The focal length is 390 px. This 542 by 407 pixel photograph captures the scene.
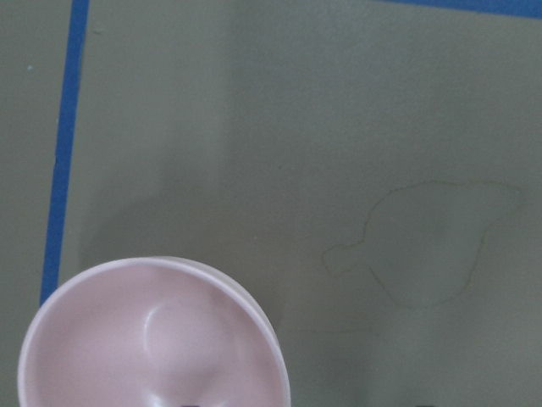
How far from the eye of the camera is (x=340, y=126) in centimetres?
19.8

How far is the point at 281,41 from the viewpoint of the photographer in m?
0.20

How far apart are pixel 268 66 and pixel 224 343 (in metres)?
0.14

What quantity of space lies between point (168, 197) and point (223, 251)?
0.04 metres

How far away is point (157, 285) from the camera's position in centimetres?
19.2

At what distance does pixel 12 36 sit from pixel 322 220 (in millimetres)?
188

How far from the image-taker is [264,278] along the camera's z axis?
8.24 inches

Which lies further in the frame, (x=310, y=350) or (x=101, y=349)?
(x=310, y=350)

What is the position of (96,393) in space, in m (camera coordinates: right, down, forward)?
(-0.086, 0.094, 0.192)

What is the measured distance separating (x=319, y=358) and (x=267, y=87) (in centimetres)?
14.6

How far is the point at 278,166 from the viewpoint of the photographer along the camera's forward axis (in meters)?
0.20

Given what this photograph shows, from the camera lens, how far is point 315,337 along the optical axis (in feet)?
0.69

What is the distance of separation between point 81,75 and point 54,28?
0.090 ft

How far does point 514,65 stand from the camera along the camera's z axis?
188mm

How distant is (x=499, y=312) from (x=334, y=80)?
0.485 feet

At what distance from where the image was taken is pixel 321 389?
21.5 centimetres

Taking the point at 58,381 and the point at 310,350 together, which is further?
the point at 310,350

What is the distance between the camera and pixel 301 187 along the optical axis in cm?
20.3

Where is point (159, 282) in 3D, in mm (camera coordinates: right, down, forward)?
(-55, 39, 191)

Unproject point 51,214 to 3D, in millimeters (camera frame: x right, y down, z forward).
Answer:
(-120, 7, 213)
